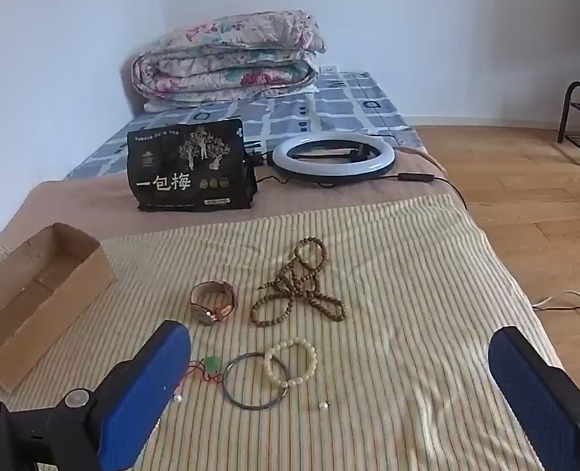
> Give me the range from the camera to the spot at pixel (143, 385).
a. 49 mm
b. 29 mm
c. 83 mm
c
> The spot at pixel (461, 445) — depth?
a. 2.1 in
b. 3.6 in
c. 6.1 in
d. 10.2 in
d
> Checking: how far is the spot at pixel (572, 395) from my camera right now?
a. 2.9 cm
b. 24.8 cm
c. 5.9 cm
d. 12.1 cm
c
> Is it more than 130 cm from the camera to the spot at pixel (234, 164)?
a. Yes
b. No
b
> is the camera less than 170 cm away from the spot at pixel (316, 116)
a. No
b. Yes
b
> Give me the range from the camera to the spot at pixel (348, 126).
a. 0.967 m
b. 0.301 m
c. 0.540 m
a
